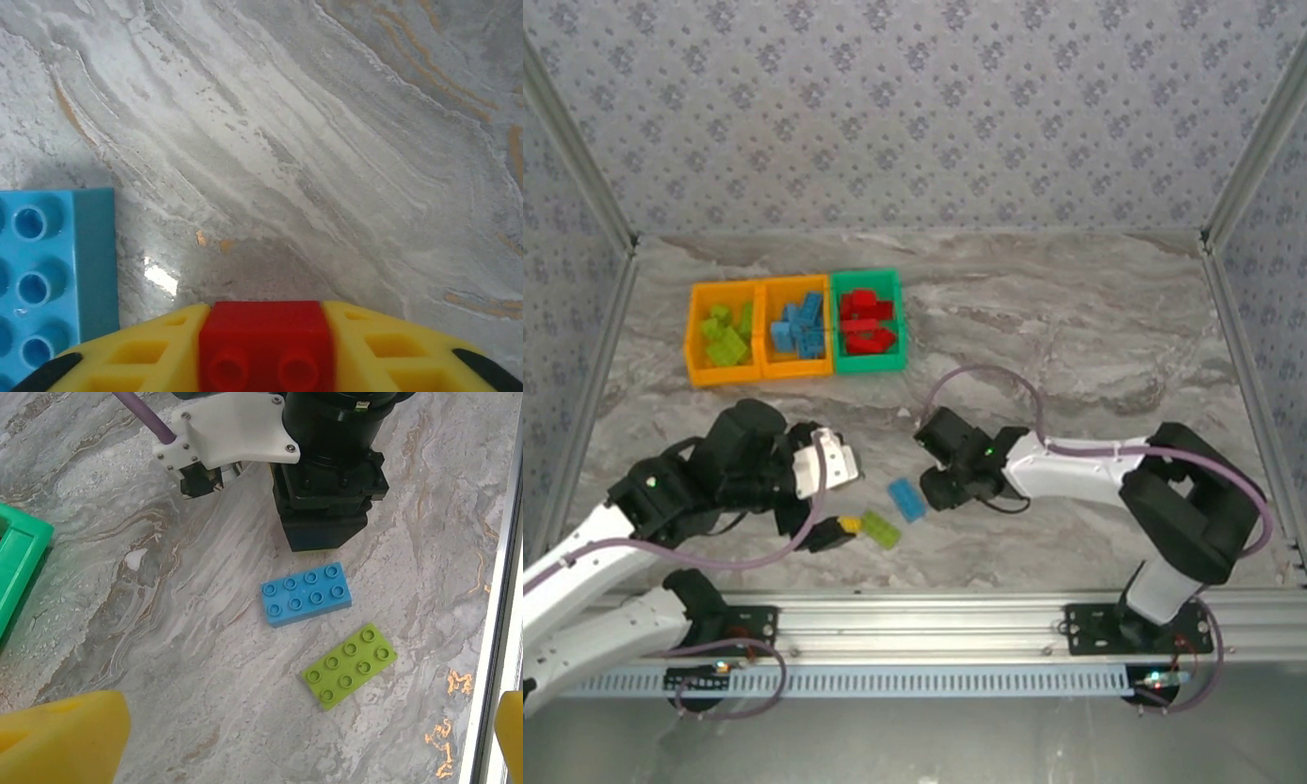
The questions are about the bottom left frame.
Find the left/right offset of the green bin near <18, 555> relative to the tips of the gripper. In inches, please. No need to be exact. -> 9 in to the left
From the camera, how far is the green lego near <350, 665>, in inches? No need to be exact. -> Around 10 in
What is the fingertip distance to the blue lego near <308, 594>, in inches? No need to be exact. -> Around 7 in
